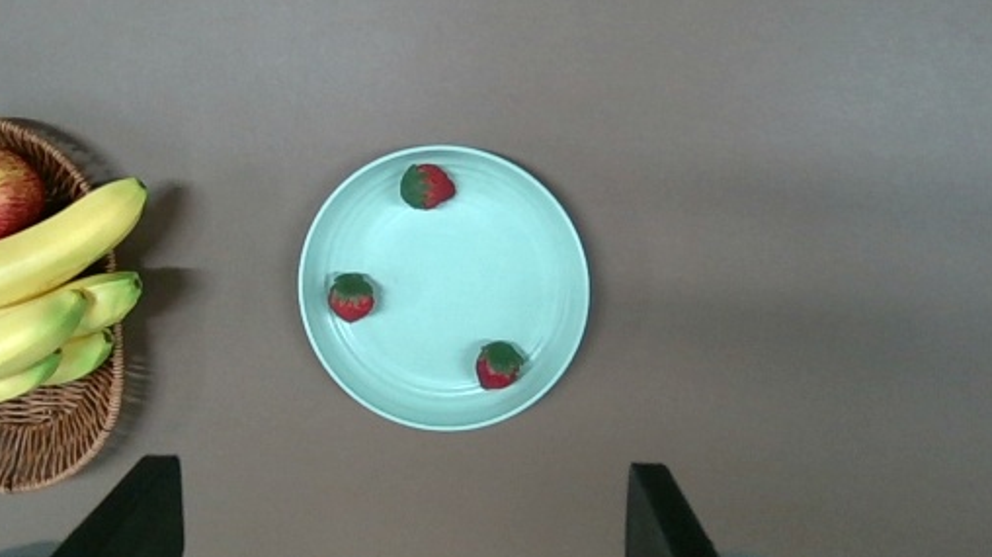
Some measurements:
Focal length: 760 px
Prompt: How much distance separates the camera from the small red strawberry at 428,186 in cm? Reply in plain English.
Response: By my estimate, the small red strawberry at 428,186 is 50.1 centimeters from the camera.

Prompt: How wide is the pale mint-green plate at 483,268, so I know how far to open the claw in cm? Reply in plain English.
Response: The pale mint-green plate at 483,268 has a width of 19.8 centimeters.

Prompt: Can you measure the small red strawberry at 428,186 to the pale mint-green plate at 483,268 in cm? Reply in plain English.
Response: From the small red strawberry at 428,186 to the pale mint-green plate at 483,268 it is 7.4 centimeters.

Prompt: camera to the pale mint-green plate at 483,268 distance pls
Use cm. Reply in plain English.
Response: By my estimate, the pale mint-green plate at 483,268 is 53.2 centimeters from the camera.

